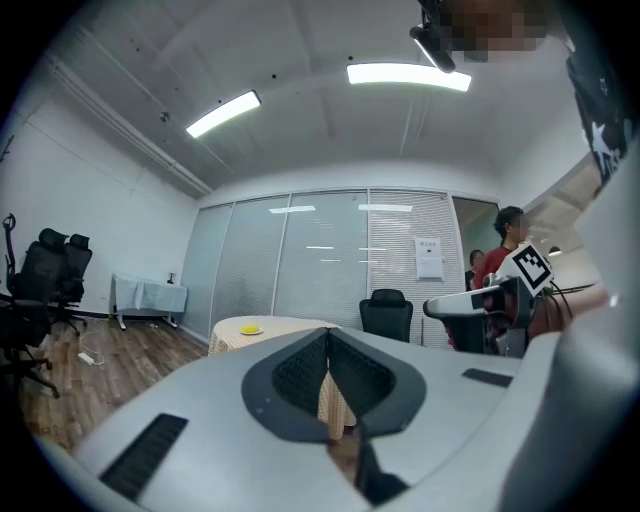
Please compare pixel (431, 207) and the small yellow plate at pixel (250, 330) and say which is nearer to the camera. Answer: Comparing how far pixel (431, 207) and the small yellow plate at pixel (250, 330) are from the camera, the nearer is the small yellow plate at pixel (250, 330).
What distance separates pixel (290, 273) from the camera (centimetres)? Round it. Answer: The depth of pixel (290, 273) is 182 centimetres.
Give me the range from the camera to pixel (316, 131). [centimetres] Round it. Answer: The distance from the camera to pixel (316, 131) is 218 centimetres.
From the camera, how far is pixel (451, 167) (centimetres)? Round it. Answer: Pixel (451, 167) appears at a camera distance of 170 centimetres.
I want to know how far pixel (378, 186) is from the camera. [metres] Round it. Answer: Along the camera's viewing axis, pixel (378, 186) is 1.83 metres out.
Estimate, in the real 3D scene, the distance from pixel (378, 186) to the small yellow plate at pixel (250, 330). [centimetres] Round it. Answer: A straight line from pixel (378, 186) to the small yellow plate at pixel (250, 330) would be 208 centimetres long.
